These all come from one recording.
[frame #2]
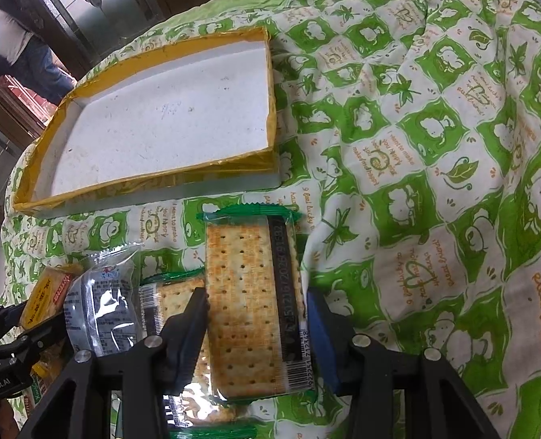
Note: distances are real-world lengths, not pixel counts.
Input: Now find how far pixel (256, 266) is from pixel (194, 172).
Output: 2.6 inches.
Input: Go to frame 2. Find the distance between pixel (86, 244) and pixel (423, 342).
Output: 9.8 inches.
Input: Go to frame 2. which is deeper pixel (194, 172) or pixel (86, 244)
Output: Pixel (86, 244).
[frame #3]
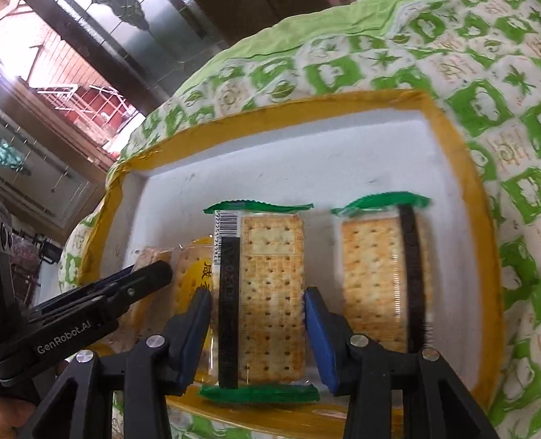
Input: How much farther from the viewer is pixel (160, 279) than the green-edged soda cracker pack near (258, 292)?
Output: 1.6 inches.
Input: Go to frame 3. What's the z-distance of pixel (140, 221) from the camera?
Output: 9.0 inches.
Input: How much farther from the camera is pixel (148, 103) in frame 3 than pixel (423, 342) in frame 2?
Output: 38.1 inches.
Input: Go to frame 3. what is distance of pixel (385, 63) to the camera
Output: 6.0 inches.
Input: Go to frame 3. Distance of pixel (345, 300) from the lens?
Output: 4.5 inches.
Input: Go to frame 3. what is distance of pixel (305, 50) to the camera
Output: 10.3 inches.
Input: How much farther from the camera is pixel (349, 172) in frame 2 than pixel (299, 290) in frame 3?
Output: 1.3 inches.
